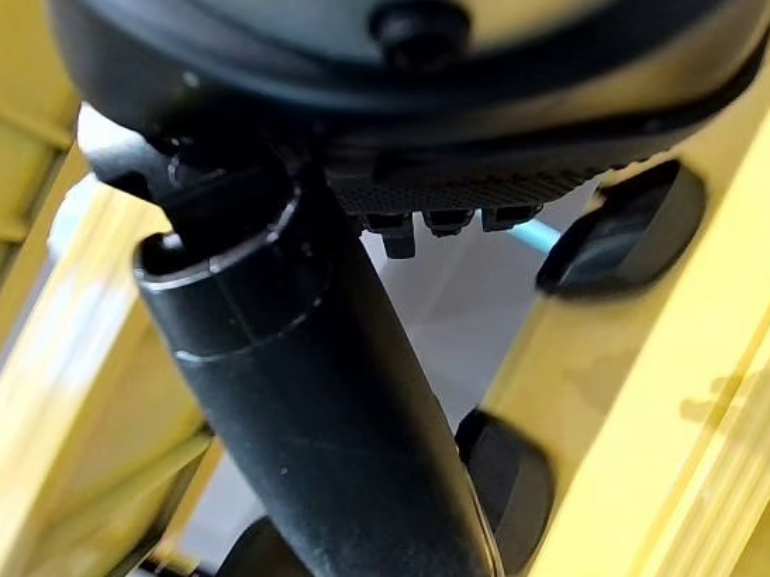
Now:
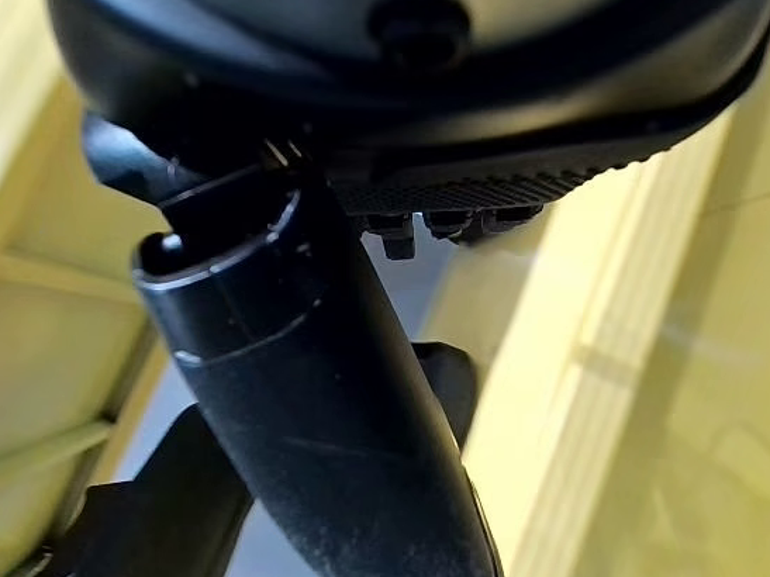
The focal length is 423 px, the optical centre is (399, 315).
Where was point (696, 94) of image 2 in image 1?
on the gripper
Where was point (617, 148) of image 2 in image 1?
on the gripper
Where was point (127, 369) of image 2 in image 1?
hidden
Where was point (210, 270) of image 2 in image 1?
on the gripper
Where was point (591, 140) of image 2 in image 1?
on the gripper
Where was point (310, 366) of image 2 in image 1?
on the gripper
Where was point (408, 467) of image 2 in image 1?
on the gripper
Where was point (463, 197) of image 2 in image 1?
on the gripper
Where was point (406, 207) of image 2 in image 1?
on the gripper
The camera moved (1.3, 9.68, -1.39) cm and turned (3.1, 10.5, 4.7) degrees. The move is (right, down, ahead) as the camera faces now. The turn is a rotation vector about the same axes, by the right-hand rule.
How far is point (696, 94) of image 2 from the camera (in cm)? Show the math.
Same point in image 1: it moves with the camera, so can't triangulate
Estimated depth: about 6.1 cm
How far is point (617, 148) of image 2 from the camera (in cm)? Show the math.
Same point in image 1: it moves with the camera, so can't triangulate
Estimated depth: about 6.6 cm
